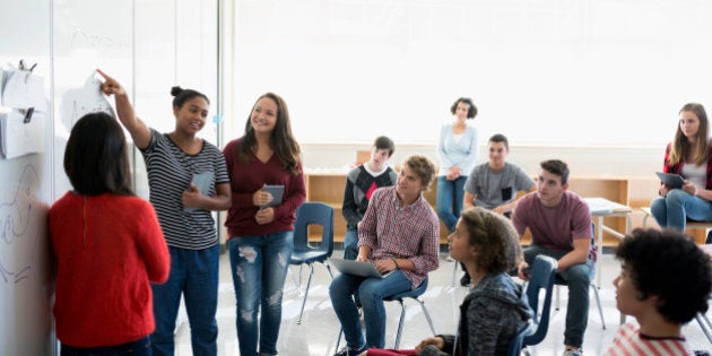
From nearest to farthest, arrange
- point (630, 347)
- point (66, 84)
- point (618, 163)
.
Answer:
1. point (630, 347)
2. point (66, 84)
3. point (618, 163)

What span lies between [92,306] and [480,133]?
242 inches

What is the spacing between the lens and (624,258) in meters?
1.99

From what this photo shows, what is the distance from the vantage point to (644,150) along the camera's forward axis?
304 inches

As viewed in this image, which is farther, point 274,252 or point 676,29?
point 676,29

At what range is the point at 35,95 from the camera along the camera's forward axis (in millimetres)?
2059

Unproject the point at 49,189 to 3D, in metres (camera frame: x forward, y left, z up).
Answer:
(2.26, 0.97, -0.04)

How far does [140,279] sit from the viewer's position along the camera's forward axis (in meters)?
2.19

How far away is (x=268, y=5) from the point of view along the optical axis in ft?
25.2

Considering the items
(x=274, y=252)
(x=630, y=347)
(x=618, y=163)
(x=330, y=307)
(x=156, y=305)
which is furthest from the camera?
(x=618, y=163)

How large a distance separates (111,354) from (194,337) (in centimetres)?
101

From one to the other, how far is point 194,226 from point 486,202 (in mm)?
3042

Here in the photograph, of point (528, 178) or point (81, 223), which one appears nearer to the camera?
point (81, 223)

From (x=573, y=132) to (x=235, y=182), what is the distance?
212 inches

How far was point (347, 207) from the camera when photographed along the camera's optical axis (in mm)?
4855

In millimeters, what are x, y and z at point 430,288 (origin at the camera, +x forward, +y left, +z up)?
(5715, -591, -884)

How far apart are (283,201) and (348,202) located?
54.3 inches

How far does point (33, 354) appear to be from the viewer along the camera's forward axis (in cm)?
217

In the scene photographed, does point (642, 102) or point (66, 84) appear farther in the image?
point (642, 102)

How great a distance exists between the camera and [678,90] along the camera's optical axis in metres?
7.85

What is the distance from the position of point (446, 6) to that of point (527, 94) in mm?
1307

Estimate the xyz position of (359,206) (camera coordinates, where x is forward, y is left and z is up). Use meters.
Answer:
(4.83, -0.03, -0.19)

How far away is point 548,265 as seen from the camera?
10.6ft
